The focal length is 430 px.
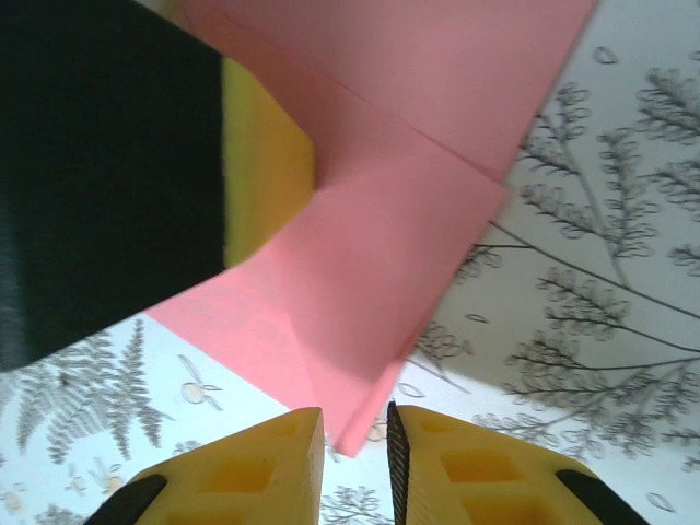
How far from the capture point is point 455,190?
9.8 cm

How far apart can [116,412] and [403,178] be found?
0.140 m

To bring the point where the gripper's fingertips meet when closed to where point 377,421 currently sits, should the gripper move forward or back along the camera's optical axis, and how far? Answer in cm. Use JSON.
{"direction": "forward", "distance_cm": 2.6}

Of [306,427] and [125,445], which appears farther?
[125,445]

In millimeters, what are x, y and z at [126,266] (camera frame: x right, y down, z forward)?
(-35, 1, 66)

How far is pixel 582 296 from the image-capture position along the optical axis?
0.093 metres

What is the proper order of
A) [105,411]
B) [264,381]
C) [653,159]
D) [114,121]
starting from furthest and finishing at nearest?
[105,411] > [264,381] > [653,159] > [114,121]

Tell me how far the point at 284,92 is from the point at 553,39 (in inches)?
2.44

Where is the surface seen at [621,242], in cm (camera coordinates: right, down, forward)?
(5.6, -0.4, 8.8)

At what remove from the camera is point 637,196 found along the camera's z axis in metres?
0.085

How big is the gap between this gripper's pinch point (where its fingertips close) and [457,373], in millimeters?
30

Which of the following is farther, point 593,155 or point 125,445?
point 125,445

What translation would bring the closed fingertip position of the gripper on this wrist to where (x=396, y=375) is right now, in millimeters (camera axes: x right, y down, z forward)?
(10, -5, 21)

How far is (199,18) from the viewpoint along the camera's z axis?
0.365ft

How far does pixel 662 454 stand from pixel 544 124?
0.255ft

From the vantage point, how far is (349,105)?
10.2 cm

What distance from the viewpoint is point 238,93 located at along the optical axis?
2.79 inches

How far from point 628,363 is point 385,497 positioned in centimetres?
7.6

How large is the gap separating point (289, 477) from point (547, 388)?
0.067 metres

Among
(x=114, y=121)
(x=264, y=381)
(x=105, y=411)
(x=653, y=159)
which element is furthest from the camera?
(x=105, y=411)

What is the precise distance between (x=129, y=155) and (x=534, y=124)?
0.077 meters

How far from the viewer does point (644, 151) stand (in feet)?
0.273

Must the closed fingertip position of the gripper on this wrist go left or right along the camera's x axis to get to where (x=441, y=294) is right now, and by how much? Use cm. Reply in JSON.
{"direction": "right", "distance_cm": 2.0}

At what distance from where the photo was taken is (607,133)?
0.085 meters

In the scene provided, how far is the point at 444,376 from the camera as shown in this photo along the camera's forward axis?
10.9 cm

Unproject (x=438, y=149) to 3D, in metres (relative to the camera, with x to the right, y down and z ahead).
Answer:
(0.019, -0.026, 0.097)

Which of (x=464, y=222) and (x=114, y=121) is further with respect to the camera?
(x=464, y=222)
